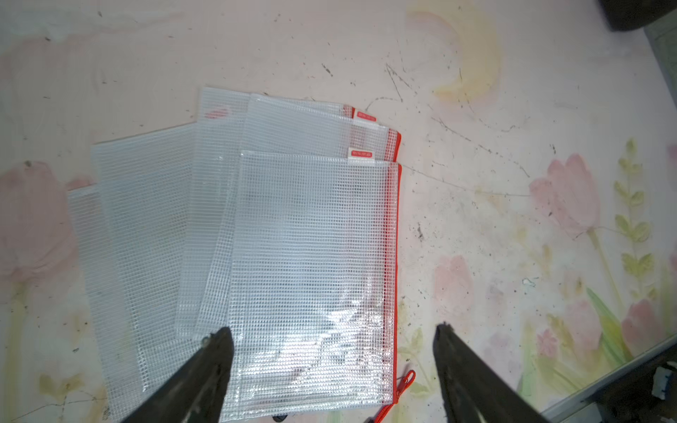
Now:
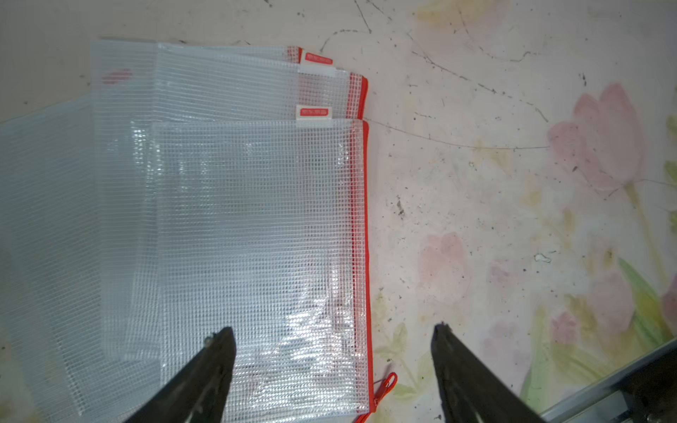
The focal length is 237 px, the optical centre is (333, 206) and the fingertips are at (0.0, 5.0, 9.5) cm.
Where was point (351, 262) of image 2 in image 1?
[383, 271]
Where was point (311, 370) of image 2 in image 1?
[346, 361]
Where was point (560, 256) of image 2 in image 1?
[542, 282]
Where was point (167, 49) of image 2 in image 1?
[256, 98]
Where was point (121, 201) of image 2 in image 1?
[207, 207]
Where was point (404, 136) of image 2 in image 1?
[424, 178]
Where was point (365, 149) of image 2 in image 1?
[398, 185]
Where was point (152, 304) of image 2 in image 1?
[221, 293]
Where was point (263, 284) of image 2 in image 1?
[312, 284]
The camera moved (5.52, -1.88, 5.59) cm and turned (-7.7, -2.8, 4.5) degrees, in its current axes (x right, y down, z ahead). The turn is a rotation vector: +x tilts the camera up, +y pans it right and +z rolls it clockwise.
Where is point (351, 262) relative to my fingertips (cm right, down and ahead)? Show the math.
In image 1: (383, 271)
Lens distortion: small
Corrected for the turn = (383, 271) rotated by (7.7, 2.8, -4.5) degrees = (397, 234)
Disparity in x = 397 − 351 = 46 px
Pixels from centre = 397 − 333 = 64 px
Depth = (focal length × move right − pixels from centre × move ahead) ÷ disparity = (237 × 5.52 − 64 × 5.59) ÷ 46 = (1308.24 − 357.76) ÷ 46 = 950.48 ÷ 46 = 20.7 cm
Right of the camera ≈ 1.5 cm
Down from the camera ≈ 4.6 cm
Offset = (right, down, depth) − fingertips = (1.5, 4.6, 20.7) − (0.0, 5.0, 9.5) = (1.5, -0.4, 11.2) cm
Between the fingers? no
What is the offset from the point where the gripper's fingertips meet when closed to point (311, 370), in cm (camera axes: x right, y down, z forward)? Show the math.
In image 1: (346, 361)
Lens distortion: small
Corrected for the turn = (346, 361) rotated by (7.7, 2.8, -4.5) degrees = (366, 318)
Disparity in x = 366 − 311 = 55 px
Pixels from centre = 366 − 333 = 33 px
Depth = (focal length × move right − pixels from centre × move ahead) ÷ disparity = (237 × 5.52 − 33 × 5.59) ÷ 55 = (1308.24 − 184.47) ÷ 55 = 1123.77 ÷ 55 = 20.4 cm
Right of the camera ≈ -2.0 cm
Down from the camera ≈ 13.2 cm
Offset = (right, down, depth) − fingertips = (-2.0, 13.2, 20.4) − (0.0, 5.0, 9.5) = (-2.0, 8.2, 10.9) cm
Between the fingers? no
